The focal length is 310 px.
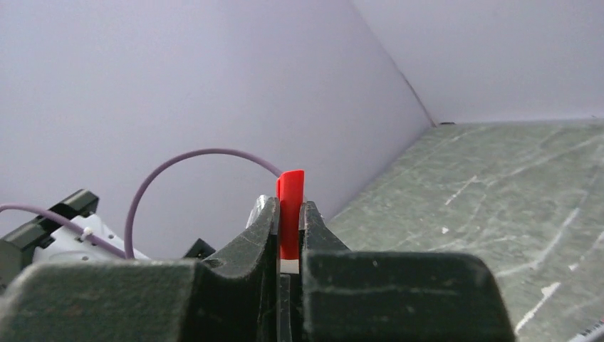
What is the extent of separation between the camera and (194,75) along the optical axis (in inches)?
27.21

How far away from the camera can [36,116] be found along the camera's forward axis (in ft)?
2.027

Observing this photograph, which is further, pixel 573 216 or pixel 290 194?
pixel 573 216

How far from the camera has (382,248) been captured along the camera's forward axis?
0.572m

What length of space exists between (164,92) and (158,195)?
0.231m

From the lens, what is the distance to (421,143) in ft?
2.661

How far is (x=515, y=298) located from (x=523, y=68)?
40.3 cm

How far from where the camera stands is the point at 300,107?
0.766m

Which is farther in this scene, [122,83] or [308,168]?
[308,168]

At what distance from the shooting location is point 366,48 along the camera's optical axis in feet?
2.611

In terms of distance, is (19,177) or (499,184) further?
(19,177)

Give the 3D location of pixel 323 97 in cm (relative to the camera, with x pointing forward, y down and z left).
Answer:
(77.9, -18.0, -3.9)

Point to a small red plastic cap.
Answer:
(290, 192)

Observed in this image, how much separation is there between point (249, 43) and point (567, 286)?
0.704 meters

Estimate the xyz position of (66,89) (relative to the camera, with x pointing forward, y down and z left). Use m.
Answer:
(0.627, -0.165, 0.495)

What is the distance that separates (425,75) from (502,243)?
18.94 inches

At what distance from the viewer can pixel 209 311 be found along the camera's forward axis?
0.119 feet

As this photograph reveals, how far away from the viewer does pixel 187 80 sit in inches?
27.10
